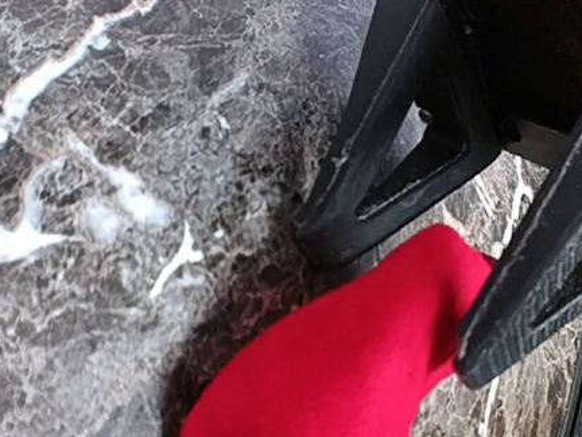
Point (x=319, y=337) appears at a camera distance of 8.0 cm.
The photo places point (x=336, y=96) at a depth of 14.2 cm.
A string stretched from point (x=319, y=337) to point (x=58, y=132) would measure 6.5 cm.
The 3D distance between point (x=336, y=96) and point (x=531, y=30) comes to 6.4 cm.
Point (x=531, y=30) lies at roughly 9.5 cm from the camera.
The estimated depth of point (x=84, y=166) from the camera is 8.7 cm.
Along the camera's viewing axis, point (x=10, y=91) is 8.0 cm out.
